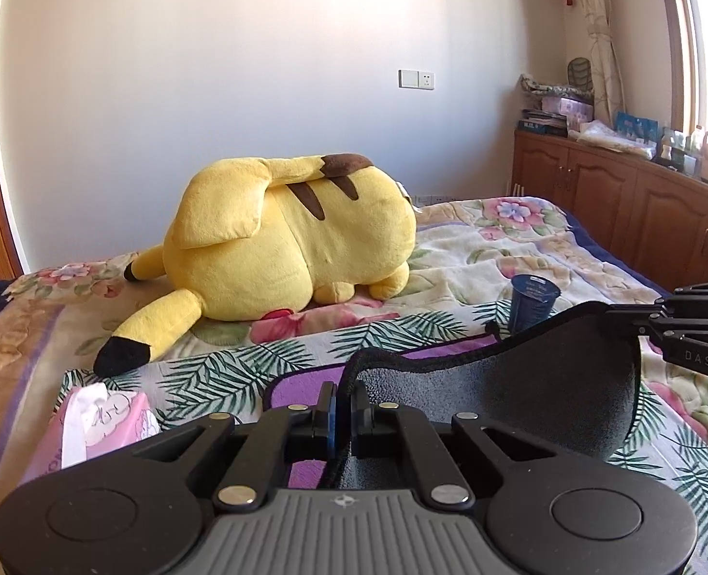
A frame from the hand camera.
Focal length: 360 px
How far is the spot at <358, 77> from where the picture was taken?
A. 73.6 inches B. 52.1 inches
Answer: B
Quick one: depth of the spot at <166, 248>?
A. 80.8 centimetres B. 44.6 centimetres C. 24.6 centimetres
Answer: B
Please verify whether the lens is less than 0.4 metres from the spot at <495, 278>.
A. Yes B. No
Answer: B
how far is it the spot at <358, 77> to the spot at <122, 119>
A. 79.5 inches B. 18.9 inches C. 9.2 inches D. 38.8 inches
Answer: D
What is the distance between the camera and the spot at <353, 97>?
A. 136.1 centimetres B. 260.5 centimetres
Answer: A
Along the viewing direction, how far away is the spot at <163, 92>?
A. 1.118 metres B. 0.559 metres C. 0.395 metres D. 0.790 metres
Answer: A
